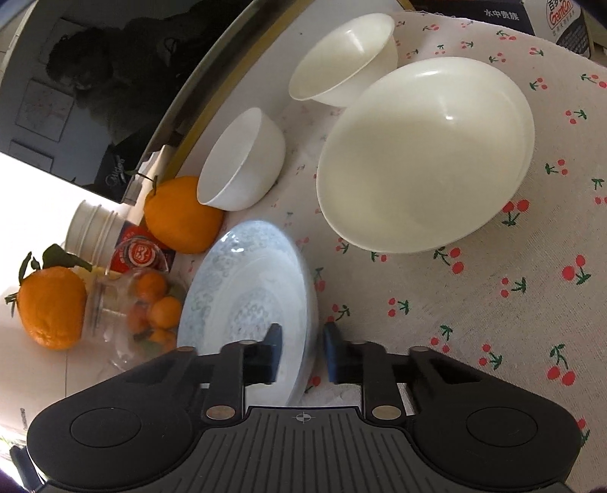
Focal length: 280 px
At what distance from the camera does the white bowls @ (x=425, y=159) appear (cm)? 14.7 cm.
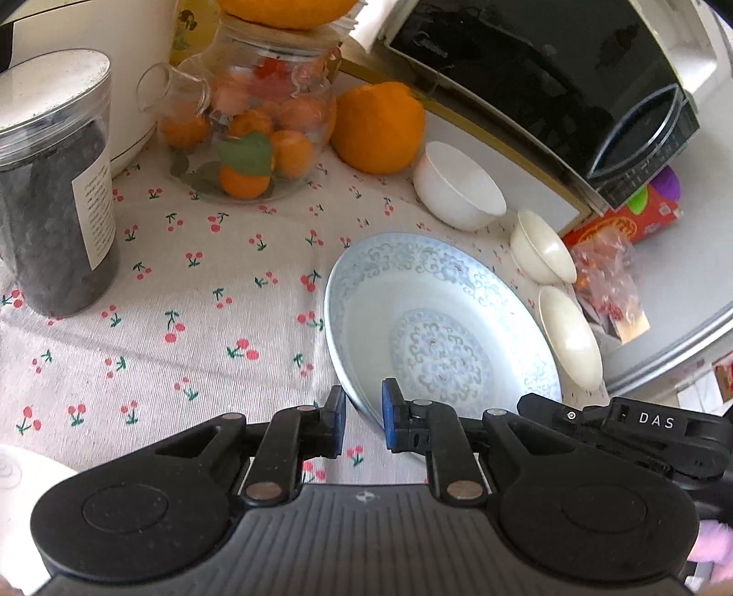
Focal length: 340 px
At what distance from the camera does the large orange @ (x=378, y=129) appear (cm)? 29.4 cm.
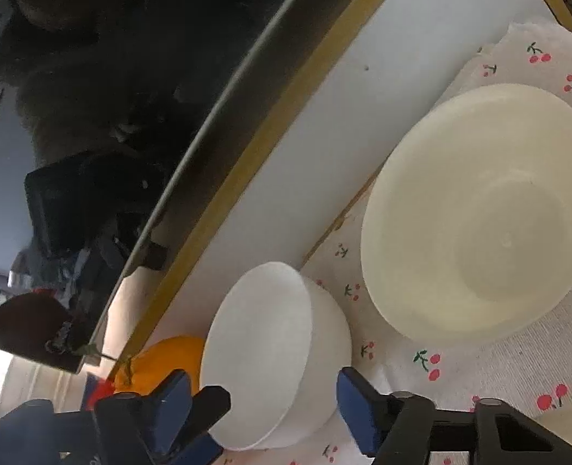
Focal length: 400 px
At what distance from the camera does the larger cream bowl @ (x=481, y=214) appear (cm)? 18.2 cm.
